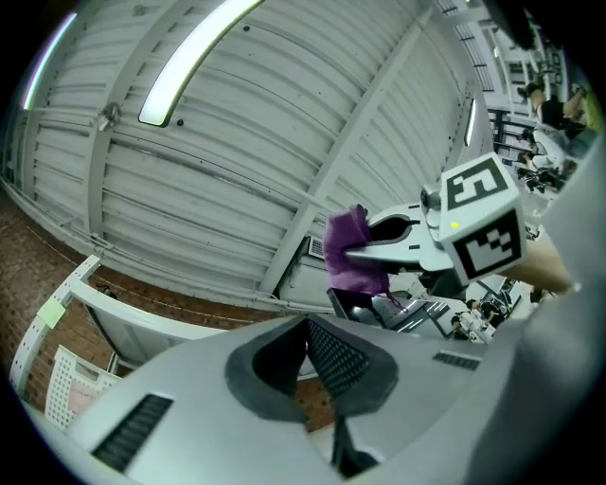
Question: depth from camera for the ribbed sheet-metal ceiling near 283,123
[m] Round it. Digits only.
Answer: 0.95

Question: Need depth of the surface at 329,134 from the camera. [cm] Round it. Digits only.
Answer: 107

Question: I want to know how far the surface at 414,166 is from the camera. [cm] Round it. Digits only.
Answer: 150

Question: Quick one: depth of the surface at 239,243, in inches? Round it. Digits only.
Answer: 52

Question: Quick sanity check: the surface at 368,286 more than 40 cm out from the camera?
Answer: no

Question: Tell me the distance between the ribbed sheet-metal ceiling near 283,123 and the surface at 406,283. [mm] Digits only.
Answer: 3898

